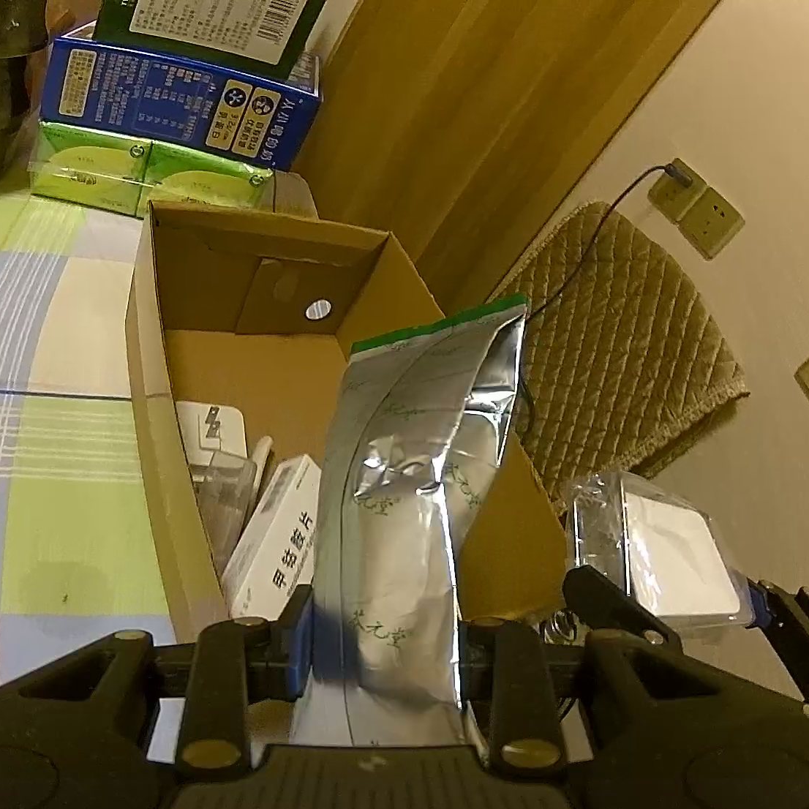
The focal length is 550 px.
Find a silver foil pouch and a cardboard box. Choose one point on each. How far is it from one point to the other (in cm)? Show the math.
Silver foil pouch: at (420, 424), depth ≈ 13.3 cm
Cardboard box: at (145, 93), depth ≈ 39.9 cm
Offset in the image plane ≈ 41.2 cm
Depth offset = 39.9 − 13.3 = 26.6 cm
Distance = √(offset in the image plane² + depth offset²) = √(41.2² + 26.6²) = 49.0 cm
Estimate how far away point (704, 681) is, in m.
0.07
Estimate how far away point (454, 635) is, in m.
0.11
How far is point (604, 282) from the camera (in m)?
0.74
